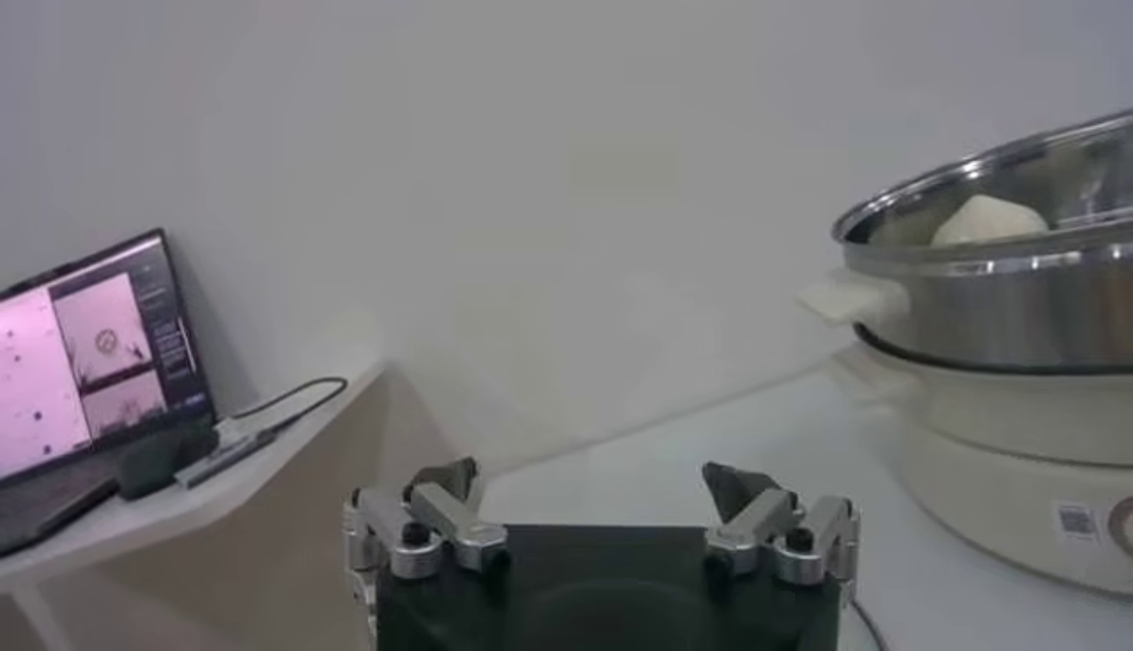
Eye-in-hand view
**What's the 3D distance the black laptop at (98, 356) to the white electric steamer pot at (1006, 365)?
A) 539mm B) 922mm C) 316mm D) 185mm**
B

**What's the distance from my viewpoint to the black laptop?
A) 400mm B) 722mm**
B

